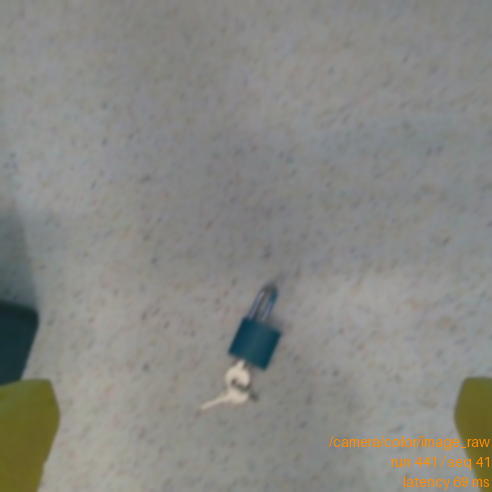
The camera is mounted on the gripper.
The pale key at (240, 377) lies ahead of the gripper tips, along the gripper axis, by 4.4 inches.
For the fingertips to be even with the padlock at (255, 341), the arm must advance 4.6 inches.
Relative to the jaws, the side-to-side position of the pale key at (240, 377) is 0.3 inches left.
